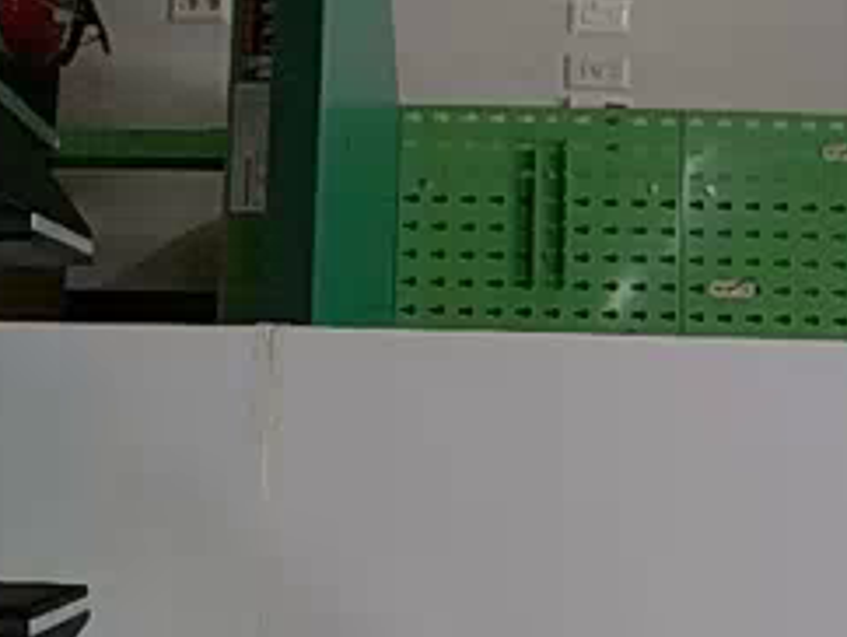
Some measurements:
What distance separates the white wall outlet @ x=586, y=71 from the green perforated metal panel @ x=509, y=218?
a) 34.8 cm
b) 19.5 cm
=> a) 34.8 cm
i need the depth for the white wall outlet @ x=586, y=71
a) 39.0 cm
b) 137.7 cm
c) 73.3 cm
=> b) 137.7 cm
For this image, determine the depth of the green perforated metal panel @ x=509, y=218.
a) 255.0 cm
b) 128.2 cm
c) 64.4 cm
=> b) 128.2 cm
